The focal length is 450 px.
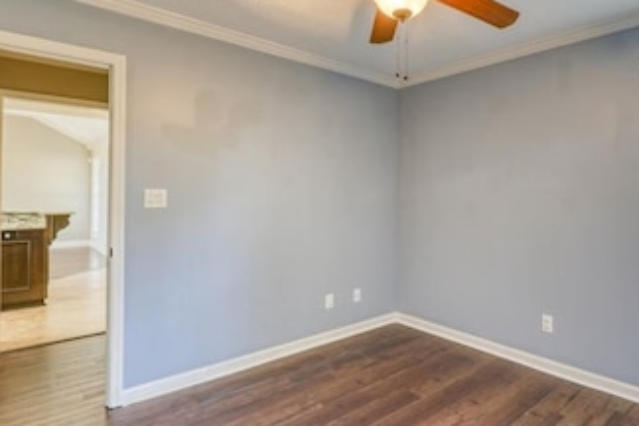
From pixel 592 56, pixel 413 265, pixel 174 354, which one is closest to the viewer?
pixel 592 56

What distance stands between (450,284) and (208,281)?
1.97 m

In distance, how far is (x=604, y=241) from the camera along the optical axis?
8.74ft

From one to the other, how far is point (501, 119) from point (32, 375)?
388 cm

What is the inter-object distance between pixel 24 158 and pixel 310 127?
894cm

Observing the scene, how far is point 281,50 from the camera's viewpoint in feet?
11.6

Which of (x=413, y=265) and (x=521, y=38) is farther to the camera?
(x=413, y=265)

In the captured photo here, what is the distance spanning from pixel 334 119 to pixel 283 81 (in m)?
0.56

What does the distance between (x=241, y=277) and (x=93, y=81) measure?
2329mm

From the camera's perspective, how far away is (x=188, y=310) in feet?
10.8

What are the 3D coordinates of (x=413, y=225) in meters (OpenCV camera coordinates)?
(0.94, 0.11, 4.21)

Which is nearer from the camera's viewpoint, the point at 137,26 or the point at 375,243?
the point at 137,26

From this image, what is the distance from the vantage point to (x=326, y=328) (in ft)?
13.0

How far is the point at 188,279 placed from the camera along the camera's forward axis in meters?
3.30

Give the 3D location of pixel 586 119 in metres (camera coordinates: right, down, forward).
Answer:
(1.83, -0.64, 2.73)

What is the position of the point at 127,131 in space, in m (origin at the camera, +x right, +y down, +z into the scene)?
(-1.11, -0.52, 3.02)

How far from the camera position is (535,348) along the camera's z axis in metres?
3.14

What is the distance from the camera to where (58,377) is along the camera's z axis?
3616mm

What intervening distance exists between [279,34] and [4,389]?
9.71 ft

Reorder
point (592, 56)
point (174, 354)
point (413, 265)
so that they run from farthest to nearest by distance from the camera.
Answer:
point (413, 265)
point (174, 354)
point (592, 56)

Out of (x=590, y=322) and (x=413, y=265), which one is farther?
(x=413, y=265)

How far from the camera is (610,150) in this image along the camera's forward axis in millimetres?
2598

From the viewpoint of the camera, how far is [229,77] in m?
3.36
